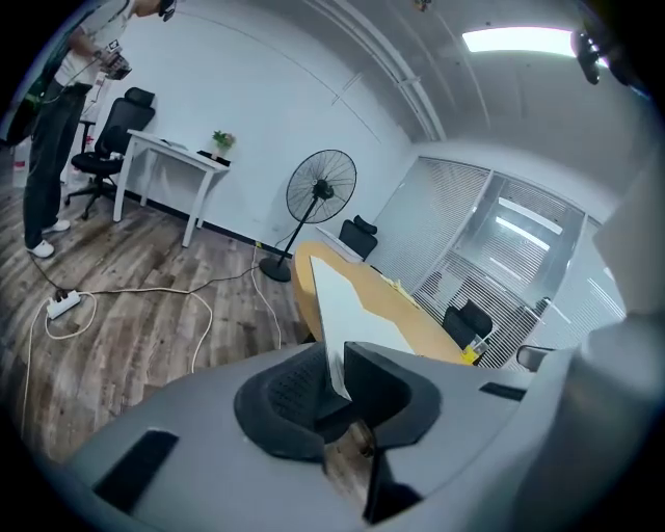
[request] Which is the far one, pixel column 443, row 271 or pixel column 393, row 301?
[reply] pixel column 443, row 271
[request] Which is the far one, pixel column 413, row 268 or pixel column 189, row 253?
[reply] pixel column 413, row 268
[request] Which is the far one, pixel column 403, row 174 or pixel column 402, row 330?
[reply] pixel column 403, row 174
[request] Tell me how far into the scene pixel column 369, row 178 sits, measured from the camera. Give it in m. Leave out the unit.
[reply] 2.02
